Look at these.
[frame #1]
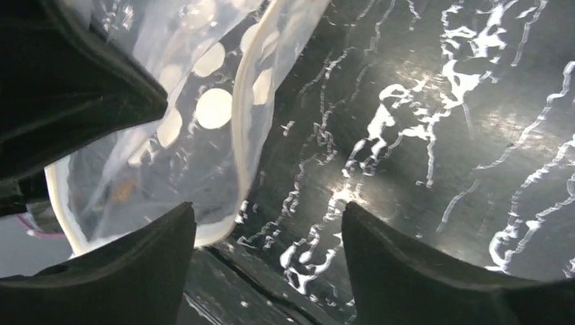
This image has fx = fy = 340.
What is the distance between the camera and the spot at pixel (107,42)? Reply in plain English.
11.9cm from the camera.
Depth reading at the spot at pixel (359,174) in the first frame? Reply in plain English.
Roughly 30.6cm from the viewpoint.
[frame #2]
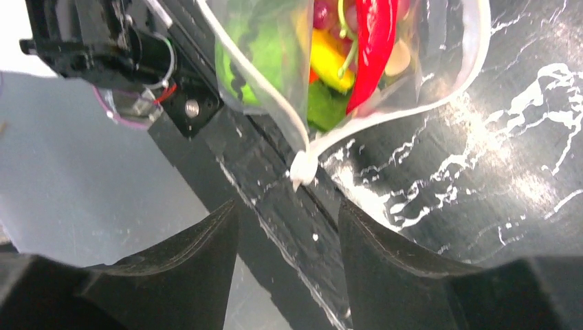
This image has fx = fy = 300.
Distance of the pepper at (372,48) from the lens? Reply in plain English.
Close to 16.3cm.
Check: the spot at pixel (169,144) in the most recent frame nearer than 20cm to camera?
Nope
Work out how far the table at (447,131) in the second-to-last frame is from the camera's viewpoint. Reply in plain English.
The camera is 28.0cm from the table at (447,131) in the second-to-last frame.
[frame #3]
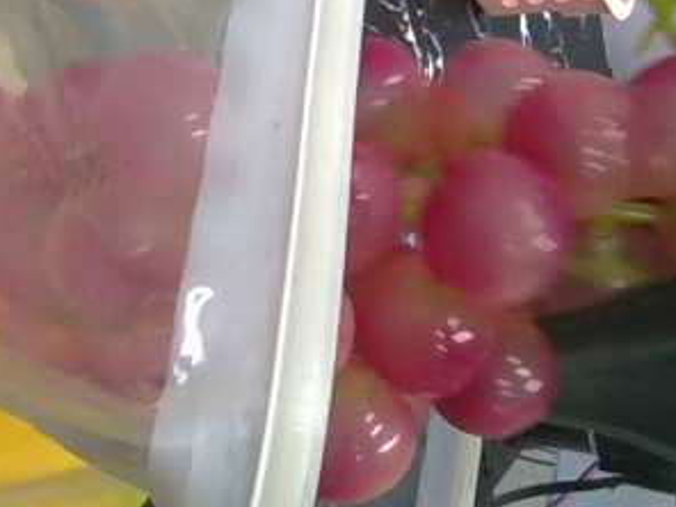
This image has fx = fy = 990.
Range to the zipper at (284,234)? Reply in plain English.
The camera is 9.6cm from the zipper at (284,234).
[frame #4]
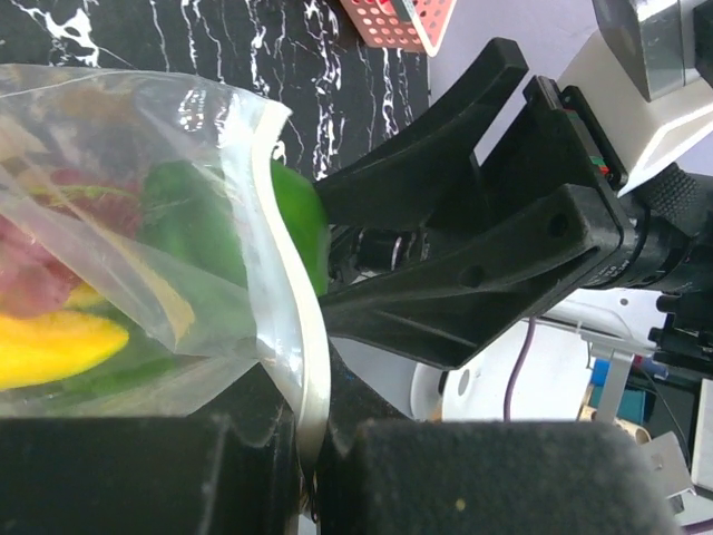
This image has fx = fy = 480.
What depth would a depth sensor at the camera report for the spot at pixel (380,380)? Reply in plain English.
Looks like 80.3cm.
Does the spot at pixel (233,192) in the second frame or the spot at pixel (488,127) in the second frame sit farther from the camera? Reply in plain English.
The spot at pixel (233,192) in the second frame sits farther back.
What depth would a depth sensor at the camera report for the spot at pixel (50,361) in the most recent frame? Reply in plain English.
Roughly 17.6cm from the viewpoint.
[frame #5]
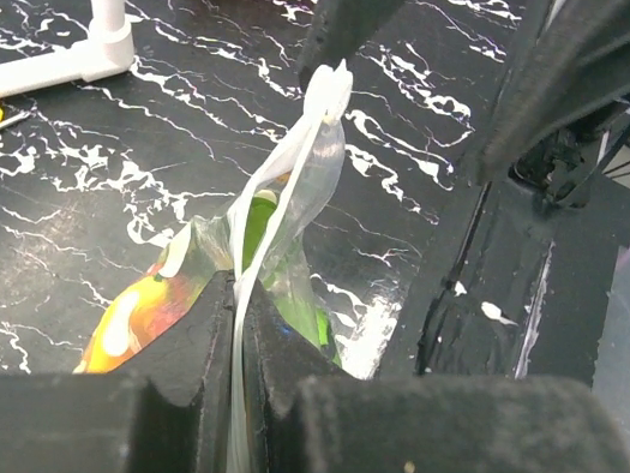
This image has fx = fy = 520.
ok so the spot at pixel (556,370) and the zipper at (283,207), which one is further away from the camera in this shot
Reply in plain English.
The spot at pixel (556,370).
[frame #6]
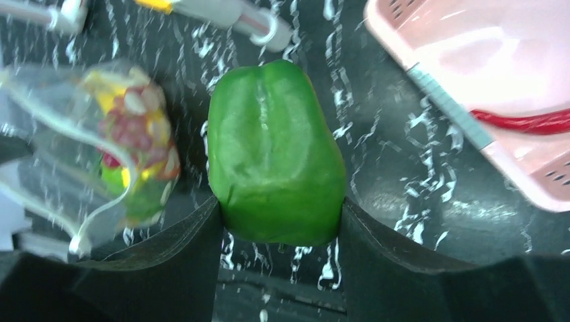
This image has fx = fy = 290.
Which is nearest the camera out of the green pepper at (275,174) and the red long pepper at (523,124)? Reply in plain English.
It's the green pepper.
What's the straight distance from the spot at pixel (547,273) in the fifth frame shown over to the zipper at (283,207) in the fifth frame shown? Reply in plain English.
37.4cm or so.
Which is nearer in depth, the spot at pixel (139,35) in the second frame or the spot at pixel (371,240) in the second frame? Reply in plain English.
The spot at pixel (371,240) in the second frame is the nearer one.
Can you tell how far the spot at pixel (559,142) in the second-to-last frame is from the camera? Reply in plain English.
I'd say 50.1cm.
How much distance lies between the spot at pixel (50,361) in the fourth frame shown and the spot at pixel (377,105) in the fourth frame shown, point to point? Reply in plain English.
roughly 50.9cm
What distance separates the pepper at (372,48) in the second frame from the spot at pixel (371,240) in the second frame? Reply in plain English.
They're about 11.4cm apart.
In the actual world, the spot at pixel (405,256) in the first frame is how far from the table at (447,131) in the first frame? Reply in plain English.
Roughly 22.3cm in a straight line.
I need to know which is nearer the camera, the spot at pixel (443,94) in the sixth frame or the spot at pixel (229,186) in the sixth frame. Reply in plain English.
The spot at pixel (229,186) in the sixth frame.
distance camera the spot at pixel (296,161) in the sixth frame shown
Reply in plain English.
It's about 12.2cm away.
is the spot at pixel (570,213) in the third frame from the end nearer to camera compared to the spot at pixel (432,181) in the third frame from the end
Yep
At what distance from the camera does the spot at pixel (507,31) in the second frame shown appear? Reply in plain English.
Approximately 25.3cm.
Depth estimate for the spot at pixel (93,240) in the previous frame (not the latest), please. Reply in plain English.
Around 37.4cm.
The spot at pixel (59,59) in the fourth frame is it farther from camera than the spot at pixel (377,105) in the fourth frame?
Nope
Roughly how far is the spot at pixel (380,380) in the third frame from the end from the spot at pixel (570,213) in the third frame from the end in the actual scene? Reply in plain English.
My estimate is 68.4cm.
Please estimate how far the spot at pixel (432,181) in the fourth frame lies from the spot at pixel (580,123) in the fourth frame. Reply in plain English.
Approximately 6.9cm.
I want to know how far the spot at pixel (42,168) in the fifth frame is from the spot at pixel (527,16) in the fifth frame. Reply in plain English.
They're about 52.5cm apart.
